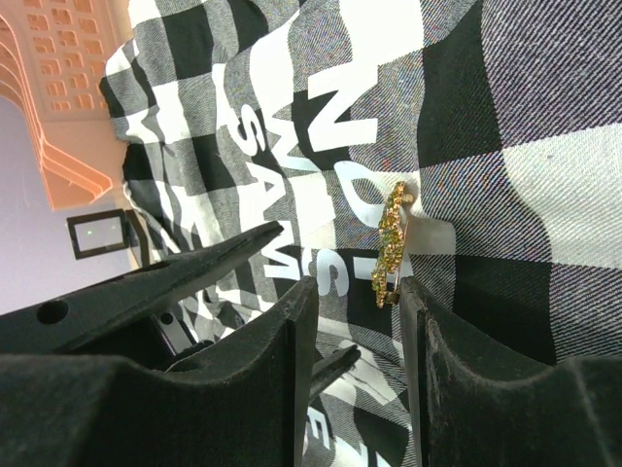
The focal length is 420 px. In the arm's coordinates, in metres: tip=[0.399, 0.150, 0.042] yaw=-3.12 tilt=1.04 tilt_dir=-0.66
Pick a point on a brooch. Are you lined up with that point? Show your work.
Brooch: at (390, 244)
Spot straight below the gripper: (387, 274)
Offset right in the picture: about -0.002 m
Offset up in the picture: about 0.011 m
Picture right, in the arm's axes = (cos(yaw), sin(yaw)) = (cos(-3.12), sin(-3.12)) = (-1.000, -0.022)
Picture up, in the arm's axes = (-sin(yaw), cos(yaw)) = (0.022, -1.000)
Move = offset right * picture right + offset up * picture up = -0.002 * (-1.000, -0.022) + 0.011 * (0.022, -1.000) = (0.002, -0.011) m
Target = tip + move = (0.399, 0.150) + (0.002, -0.011) = (0.401, 0.139) m
Distance to move = sqrt(0.002^2 + (-0.011)^2) = 0.011 m
Lined up (within 0.02 m)? 0.011 < 0.02, so yes
